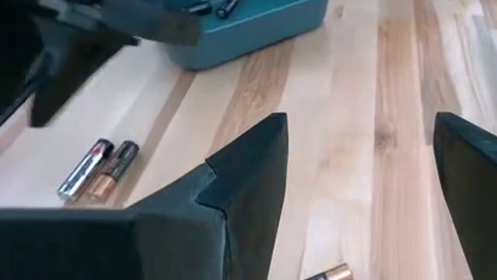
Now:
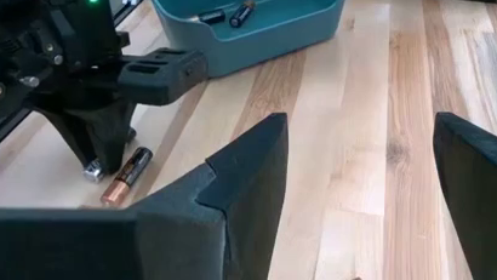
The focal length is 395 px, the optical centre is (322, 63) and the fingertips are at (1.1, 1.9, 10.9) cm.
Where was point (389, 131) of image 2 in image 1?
[377, 117]
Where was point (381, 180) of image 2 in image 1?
[368, 166]
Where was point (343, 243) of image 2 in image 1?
[330, 230]
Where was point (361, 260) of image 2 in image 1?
[348, 246]
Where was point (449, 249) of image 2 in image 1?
[437, 236]
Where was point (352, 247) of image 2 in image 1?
[339, 234]
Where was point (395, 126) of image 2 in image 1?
[383, 112]
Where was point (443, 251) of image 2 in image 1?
[430, 237]
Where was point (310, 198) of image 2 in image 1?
[298, 185]
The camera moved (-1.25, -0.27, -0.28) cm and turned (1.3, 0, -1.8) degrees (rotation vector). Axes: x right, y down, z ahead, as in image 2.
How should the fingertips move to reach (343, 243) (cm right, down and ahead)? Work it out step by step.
Match in image 1: (330, 230)
Lens distortion: small
With the camera's turn undone = (330, 230) rotated by (-1.3, 0, 1.8) degrees = (325, 241)
Parallax in x = 325 - 343 = -18 px
Pixels from centre = 325 - 322 = 3 px
Depth = (focal length * move right - pixels from centre * move ahead) / parallax = (395 * (-1.25) - 3 * (-0.28)) / (-18) = (-493.75 - (-0.84)) / (-18) = -492.91 / (-18) = 27.4 cm
Right of the camera = (x - centre x) * depth / focal length = (343 - 322) * 27.4 / 395 = 1.5 cm
Down from the camera = (y - centre y) * depth / focal length = (243 - 63) * 27.4 / 395 = 12.5 cm
From the fingertips = (right, down, depth) - fingertips = (1.5, 12.5, 27.4) - (1.1, 1.9, 10.9) = (0.4, 10.6, 16.5) cm
Is that point where the fingertips would close? no
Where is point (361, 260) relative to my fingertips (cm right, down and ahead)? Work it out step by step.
Match in image 1: (348, 246)
Lens distortion: small
With the camera's turn undone = (348, 246) rotated by (-1.3, 0, 1.8) degrees = (342, 258)
Parallax in x = 342 - 361 = -19 px
Pixels from centre = 342 - 322 = 20 px
Depth = (focal length * move right - pixels from centre * move ahead) / parallax = (395 * (-1.25) - 20 * (-0.28)) / (-19) = (-493.75 - (-5.6)) / (-19) = -488.15 / (-19) = 25.7 cm
Right of the camera = (x - centre x) * depth / focal length = (361 - 322) * 25.7 / 395 = 2.5 cm
Down from the camera = (y - centre y) * depth / focal length = (260 - 63) * 25.7 / 395 = 12.8 cm
From the fingertips = (right, down, depth) - fingertips = (2.5, 12.8, 25.7) - (1.1, 1.9, 10.9) = (1.4, 10.9, 14.8) cm
Is that point where the fingertips would close? no
